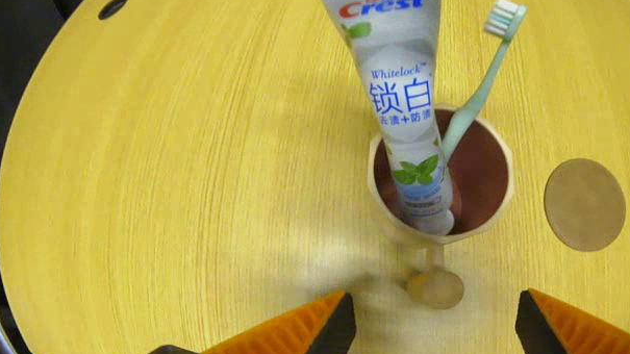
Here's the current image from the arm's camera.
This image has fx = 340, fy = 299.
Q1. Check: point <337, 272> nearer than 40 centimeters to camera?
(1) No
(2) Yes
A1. 2

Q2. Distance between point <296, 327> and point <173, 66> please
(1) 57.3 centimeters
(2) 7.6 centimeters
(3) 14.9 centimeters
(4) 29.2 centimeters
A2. 4

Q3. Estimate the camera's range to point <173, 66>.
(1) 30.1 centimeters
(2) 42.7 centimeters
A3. 1

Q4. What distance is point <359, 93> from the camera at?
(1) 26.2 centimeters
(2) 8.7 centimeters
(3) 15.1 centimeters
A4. 1

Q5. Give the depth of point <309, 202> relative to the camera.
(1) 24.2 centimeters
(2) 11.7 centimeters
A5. 1

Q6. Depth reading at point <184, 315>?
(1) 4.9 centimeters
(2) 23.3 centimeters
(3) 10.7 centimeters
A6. 2

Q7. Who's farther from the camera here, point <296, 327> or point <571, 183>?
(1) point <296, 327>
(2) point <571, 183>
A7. 2

